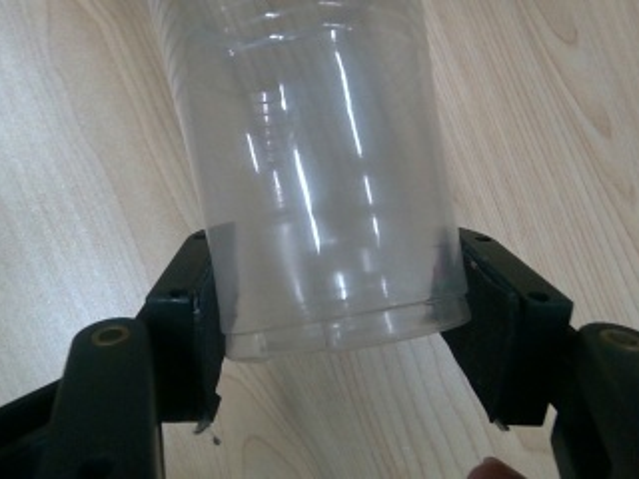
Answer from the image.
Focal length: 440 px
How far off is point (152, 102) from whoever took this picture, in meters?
0.175 m.
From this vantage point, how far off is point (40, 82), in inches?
6.5 in.
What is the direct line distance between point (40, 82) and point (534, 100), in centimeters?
22.3 cm.
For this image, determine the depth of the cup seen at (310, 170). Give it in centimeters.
7.6 cm.
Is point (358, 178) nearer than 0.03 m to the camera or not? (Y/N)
N.
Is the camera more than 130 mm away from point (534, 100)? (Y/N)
Y.
